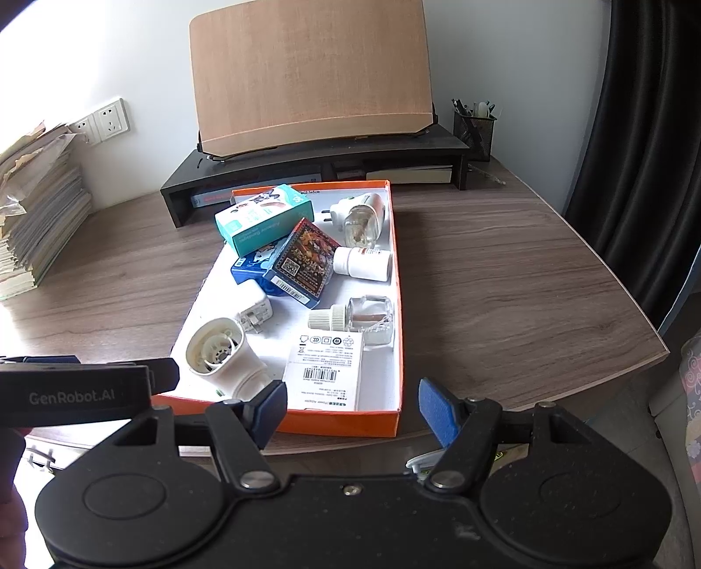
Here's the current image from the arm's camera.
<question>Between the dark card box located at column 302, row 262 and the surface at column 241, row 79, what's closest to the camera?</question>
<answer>dark card box located at column 302, row 262</answer>
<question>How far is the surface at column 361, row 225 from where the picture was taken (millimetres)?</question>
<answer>367</answer>
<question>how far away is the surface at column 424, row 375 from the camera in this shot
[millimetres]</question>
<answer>272</answer>
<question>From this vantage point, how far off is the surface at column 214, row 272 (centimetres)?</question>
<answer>38.5</answer>
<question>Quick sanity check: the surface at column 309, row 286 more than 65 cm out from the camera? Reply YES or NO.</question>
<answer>NO.</answer>
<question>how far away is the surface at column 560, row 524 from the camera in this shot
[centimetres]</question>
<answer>3.8</answer>
